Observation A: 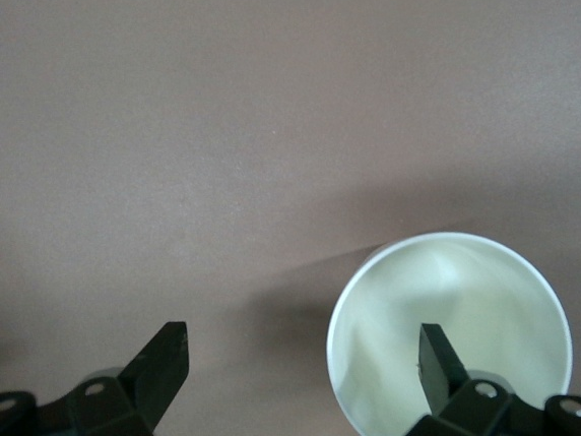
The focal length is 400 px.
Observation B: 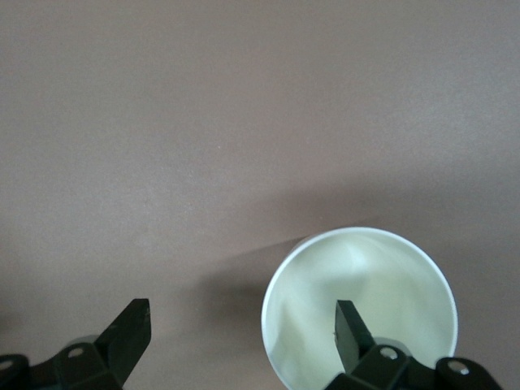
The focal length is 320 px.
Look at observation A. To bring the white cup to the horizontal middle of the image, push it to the left.
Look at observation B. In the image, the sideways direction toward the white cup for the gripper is right.
